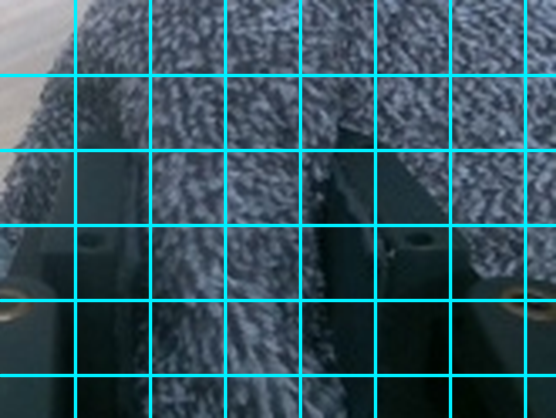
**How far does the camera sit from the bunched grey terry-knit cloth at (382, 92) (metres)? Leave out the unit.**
0.098

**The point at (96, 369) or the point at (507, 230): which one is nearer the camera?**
point at (96, 369)

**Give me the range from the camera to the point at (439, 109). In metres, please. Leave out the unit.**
0.099

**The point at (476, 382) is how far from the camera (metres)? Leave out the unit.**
0.069

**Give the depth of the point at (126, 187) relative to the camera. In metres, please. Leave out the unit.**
0.081

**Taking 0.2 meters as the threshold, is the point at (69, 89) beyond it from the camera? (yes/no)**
no

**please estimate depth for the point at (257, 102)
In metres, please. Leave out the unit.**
0.087

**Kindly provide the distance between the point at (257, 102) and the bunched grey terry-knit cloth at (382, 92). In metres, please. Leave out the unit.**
0.019

